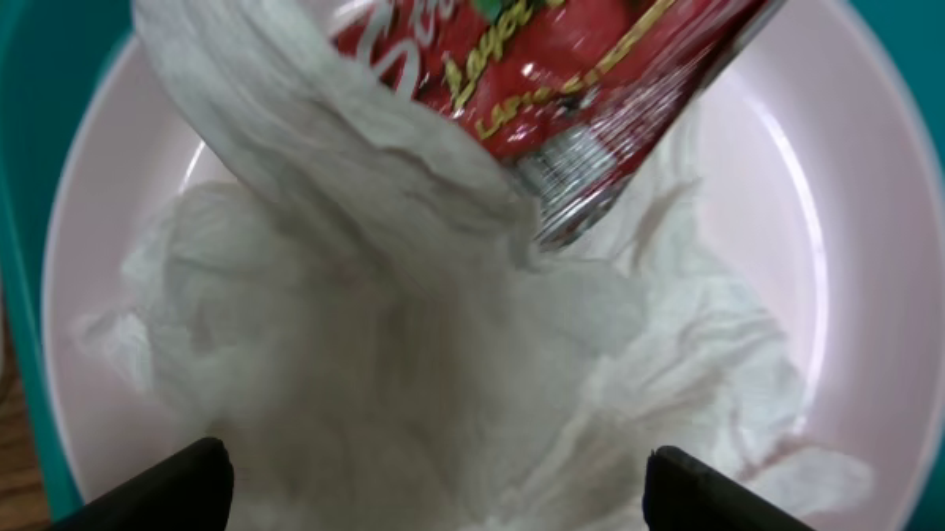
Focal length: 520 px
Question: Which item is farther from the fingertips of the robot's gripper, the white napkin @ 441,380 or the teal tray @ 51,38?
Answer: teal tray

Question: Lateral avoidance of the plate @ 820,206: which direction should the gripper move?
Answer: left

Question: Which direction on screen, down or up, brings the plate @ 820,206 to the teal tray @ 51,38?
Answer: up

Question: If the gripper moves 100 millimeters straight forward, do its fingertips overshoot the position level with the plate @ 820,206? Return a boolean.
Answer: True

